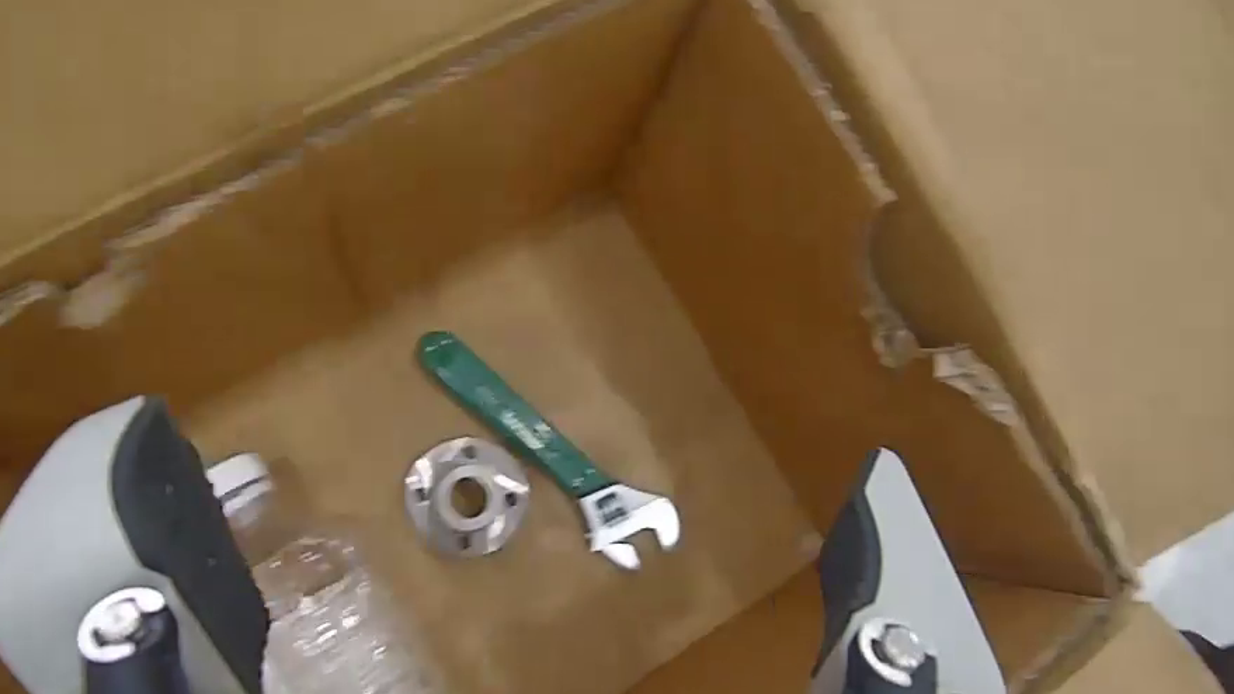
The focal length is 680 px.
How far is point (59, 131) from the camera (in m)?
0.142
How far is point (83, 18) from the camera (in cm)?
13.1
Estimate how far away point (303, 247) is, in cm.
21.8
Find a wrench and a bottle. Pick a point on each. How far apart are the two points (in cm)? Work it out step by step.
Wrench: pixel (531, 448), depth ≈ 32.2 cm
Bottle: pixel (354, 656), depth ≈ 30.5 cm
Offset in the image plane ≈ 12.4 cm
Depth offset = 32.2 - 30.5 = 1.7 cm
Distance = √(offset in the image plane² + depth offset²) = √(12.4² + 1.7²) = 12.5 cm
